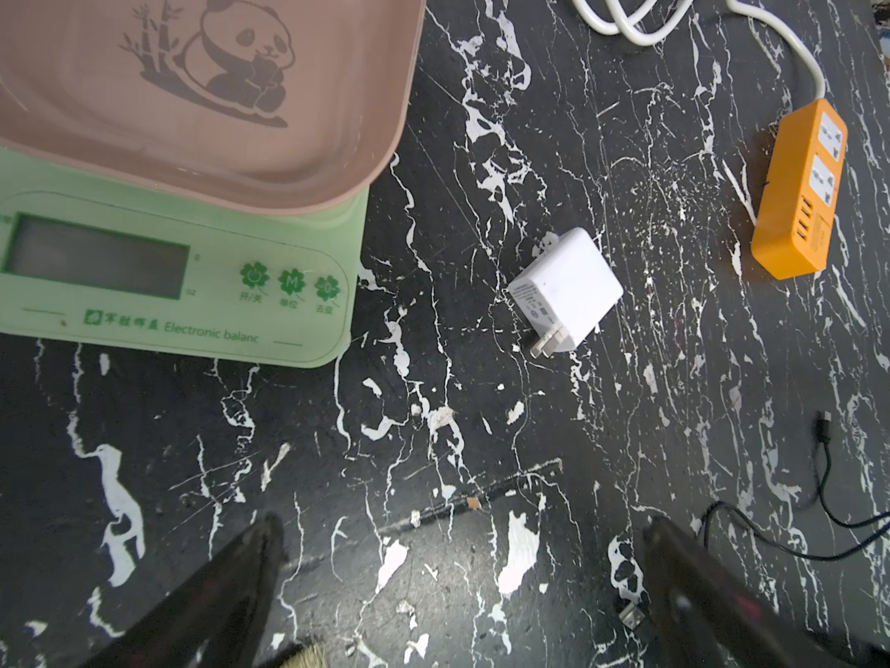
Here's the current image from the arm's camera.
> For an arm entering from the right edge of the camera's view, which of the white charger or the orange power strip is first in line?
the orange power strip
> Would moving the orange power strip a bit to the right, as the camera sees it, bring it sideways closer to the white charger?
no
